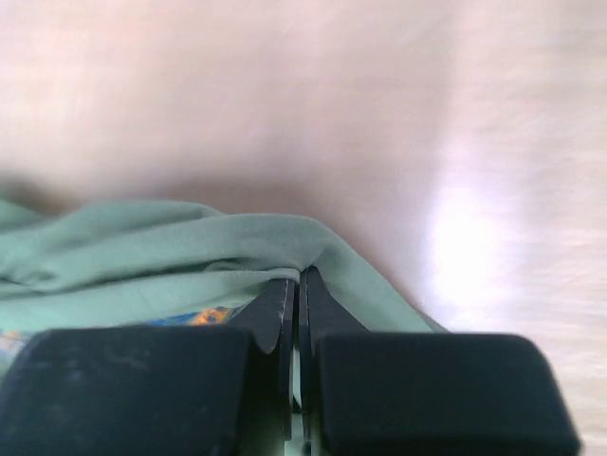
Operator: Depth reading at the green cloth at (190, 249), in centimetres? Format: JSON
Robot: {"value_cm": 16.9}
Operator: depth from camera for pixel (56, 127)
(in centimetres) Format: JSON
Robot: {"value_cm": 22.0}
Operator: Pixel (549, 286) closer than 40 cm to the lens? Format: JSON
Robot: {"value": true}
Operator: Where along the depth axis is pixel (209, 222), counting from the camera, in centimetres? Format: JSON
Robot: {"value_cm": 16.8}
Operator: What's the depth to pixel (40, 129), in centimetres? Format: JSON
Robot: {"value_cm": 22.2}
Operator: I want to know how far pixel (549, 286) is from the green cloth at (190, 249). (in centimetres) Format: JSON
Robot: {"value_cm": 19.1}
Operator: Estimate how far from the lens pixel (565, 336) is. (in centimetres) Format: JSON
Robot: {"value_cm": 20.6}
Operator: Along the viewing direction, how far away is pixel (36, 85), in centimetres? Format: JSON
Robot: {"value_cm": 21.7}
